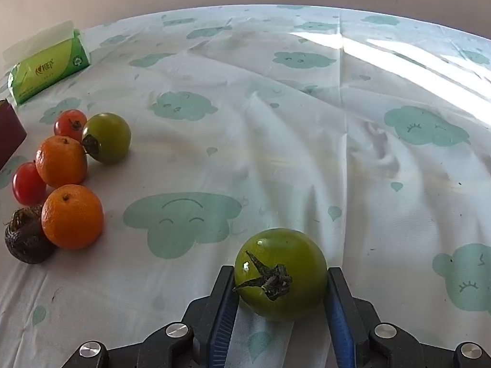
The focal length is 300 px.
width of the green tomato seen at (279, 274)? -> 35 millimetres
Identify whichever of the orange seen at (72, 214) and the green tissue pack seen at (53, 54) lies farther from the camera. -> The green tissue pack
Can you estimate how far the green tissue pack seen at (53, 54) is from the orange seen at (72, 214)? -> 340 millimetres
